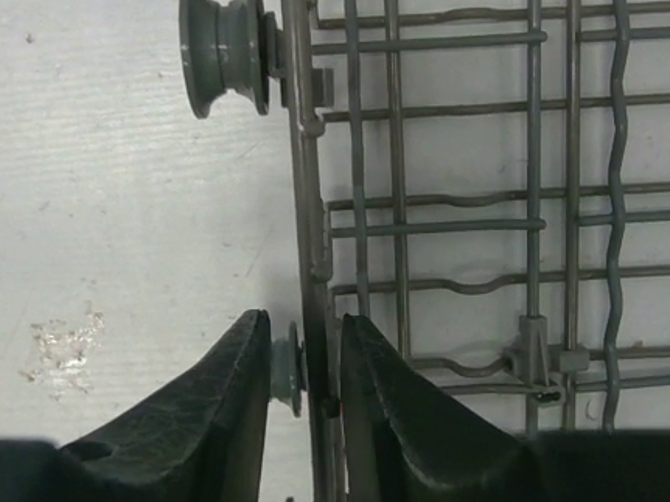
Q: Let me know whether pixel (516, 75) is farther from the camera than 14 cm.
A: yes
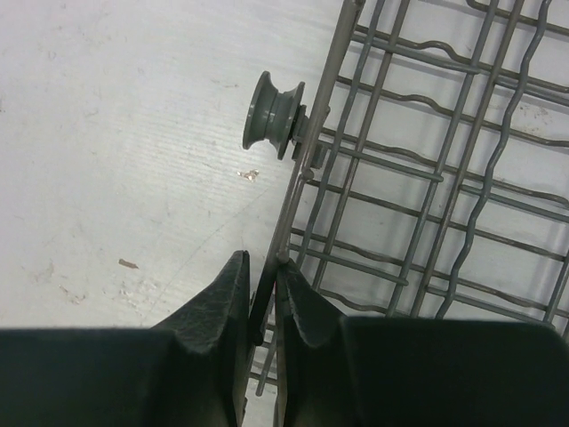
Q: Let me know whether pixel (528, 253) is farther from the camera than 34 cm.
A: no
